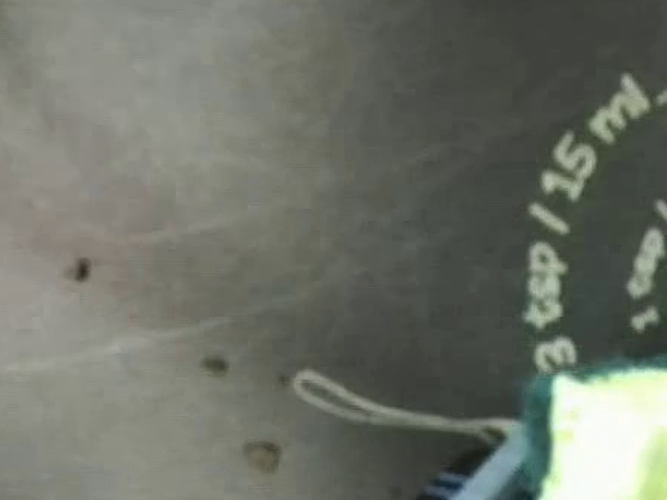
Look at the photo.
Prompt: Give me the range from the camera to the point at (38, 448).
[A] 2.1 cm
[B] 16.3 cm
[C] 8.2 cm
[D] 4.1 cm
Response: [B]

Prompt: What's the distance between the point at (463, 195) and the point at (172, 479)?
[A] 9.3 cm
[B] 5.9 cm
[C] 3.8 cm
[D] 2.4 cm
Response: [B]

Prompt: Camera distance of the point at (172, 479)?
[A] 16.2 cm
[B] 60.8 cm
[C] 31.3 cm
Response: [A]

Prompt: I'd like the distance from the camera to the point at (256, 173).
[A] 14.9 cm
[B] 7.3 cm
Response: [A]

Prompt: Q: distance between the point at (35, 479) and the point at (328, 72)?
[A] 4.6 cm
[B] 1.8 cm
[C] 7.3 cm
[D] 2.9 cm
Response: [C]

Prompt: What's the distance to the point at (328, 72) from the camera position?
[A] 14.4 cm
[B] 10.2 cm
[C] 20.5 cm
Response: [A]

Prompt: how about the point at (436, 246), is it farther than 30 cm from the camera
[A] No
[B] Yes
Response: [A]

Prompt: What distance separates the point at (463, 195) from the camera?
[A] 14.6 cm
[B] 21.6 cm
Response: [A]

